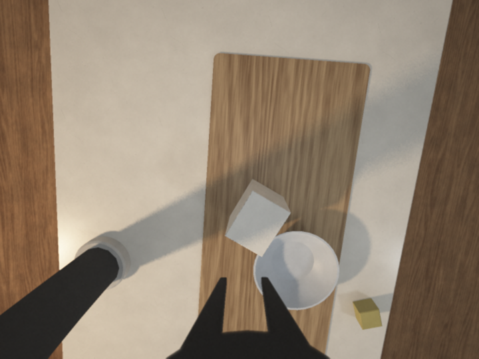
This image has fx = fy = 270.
Is the target, the box @ (257, 218), left or right of where the fingers are?
Answer: Right.
How far forward until the jaws are level with the block @ (367, 314)? Measure in millimeters. Roughly is fine.
Answer: 253 millimeters.
Which way to the block @ (367, 314) from the tool tip, left or right?
Answer: Right.
By how much should the gripper move forward to bring its tips level with the spot at (235, 155)? Measure in millimeters. Roughly is fine.
Answer: 283 millimeters.
